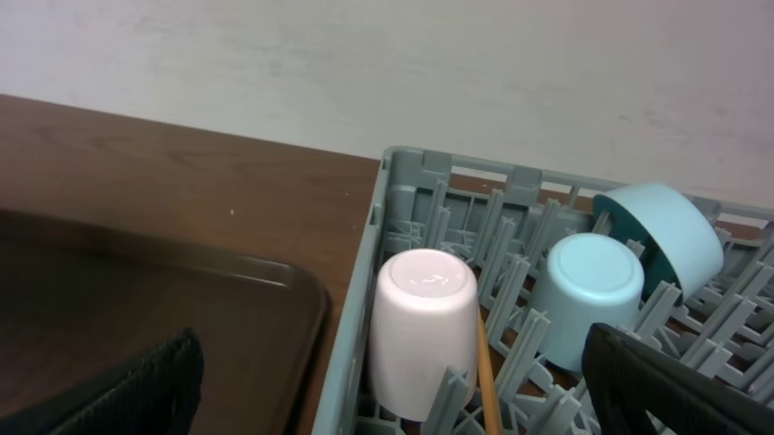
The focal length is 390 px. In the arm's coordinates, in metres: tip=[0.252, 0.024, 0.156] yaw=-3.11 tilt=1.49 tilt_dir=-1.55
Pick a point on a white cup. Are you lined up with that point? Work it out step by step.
White cup: at (423, 325)
Spot straight below the gripper: below the picture
Error right in the picture ≈ 0.029 m
Error up in the picture ≈ 0.080 m
Picture right, in the arm's axes = (cos(yaw), sin(yaw)) = (cos(-3.11), sin(-3.11)) = (-1.000, -0.032)
Picture up, in the arm's axes = (-sin(yaw), cos(yaw)) = (0.032, -1.000)
Move = error right * picture right + error up * picture up = 0.029 * (-1.000, -0.032) + 0.080 * (0.032, -1.000) = (-0.026, -0.081) m
New position = tip + move = (0.252, 0.024) + (-0.026, -0.081) = (0.226, -0.057) m
Length of the move = sqrt((-0.026)^2 + (-0.081)^2) = 0.085 m
Lined up (within 0.02 m)? 0.085 >= 0.02, so no
